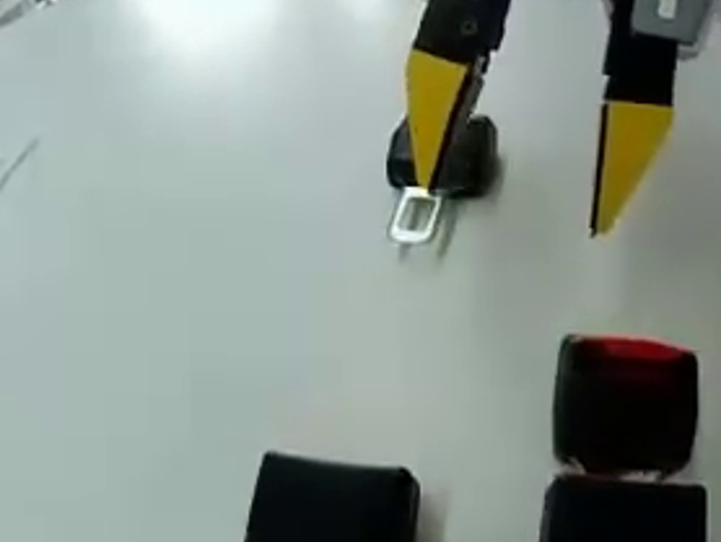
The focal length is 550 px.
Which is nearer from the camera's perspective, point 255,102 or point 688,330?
point 688,330

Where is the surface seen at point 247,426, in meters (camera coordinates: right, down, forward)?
(-0.045, 0.060, 0.206)

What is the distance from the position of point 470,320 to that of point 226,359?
0.103 meters

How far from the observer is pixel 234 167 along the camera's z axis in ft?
1.016

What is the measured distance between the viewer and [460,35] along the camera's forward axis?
166mm

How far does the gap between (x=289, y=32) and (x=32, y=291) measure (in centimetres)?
27.7

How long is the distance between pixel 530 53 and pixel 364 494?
307 mm

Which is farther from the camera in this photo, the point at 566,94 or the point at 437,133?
the point at 566,94

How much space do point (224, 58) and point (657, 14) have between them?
0.346m

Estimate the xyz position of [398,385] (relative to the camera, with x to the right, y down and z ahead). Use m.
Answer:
(0.014, 0.044, 0.206)

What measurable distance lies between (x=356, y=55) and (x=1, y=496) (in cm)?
34.6

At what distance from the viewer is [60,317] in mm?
262

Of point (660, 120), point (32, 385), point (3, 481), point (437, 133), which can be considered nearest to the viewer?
point (660, 120)

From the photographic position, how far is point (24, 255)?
0.998ft

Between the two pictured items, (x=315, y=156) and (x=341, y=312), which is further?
(x=315, y=156)

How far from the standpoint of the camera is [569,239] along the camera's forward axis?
23.5 cm

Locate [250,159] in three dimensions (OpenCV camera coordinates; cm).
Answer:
(-6.4, -6.5, 31.1)

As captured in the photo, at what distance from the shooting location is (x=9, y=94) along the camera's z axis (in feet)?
1.631

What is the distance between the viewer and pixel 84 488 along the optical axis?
0.652 feet

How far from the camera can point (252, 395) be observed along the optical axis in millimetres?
214

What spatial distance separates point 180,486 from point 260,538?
0.201ft

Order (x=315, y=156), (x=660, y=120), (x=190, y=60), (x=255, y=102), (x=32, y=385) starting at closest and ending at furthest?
1. (x=660, y=120)
2. (x=32, y=385)
3. (x=315, y=156)
4. (x=255, y=102)
5. (x=190, y=60)

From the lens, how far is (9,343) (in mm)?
259
